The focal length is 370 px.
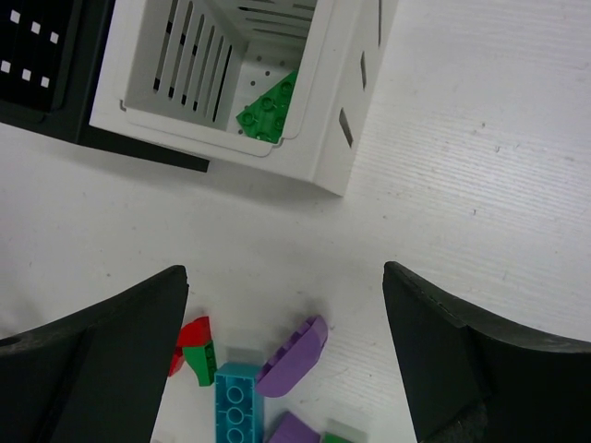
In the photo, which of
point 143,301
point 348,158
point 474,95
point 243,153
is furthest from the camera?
point 474,95

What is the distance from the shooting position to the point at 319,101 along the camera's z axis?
0.458ft

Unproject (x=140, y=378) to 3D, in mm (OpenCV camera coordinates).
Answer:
(-45, 45, 105)

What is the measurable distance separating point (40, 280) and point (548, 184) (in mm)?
421

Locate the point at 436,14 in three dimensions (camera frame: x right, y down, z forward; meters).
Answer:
(0.096, -0.145, 0.250)

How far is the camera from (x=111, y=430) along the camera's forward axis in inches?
3.48

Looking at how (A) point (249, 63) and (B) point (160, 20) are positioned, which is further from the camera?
(A) point (249, 63)

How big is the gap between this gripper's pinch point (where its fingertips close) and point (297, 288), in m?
0.133

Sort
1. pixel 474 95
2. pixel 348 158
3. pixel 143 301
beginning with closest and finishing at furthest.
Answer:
pixel 143 301, pixel 348 158, pixel 474 95

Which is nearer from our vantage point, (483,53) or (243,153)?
(243,153)

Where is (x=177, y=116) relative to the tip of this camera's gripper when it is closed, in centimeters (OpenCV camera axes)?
(-6.0, -7.8, 5.0)

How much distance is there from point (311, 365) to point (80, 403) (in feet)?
0.617

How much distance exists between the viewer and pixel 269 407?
0.286 m

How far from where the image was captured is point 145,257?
12.08 inches

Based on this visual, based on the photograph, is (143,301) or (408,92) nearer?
(143,301)

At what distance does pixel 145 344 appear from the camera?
0.354 feet

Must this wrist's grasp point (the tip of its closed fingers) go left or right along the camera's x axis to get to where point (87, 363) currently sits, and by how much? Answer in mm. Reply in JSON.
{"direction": "left", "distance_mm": 41}

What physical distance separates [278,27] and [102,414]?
21.0cm

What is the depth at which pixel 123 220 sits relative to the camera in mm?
310

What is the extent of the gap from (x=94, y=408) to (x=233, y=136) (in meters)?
0.103

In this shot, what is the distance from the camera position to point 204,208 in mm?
293

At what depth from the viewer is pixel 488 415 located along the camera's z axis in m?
0.069

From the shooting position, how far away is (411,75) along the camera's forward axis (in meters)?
0.255

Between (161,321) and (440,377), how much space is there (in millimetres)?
86

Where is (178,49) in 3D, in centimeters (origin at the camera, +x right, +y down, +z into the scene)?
(-6.1, -8.9, 18.5)

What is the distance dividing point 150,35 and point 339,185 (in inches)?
4.95

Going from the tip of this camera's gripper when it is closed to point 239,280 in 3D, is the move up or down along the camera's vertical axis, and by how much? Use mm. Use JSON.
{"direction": "down", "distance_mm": 25}
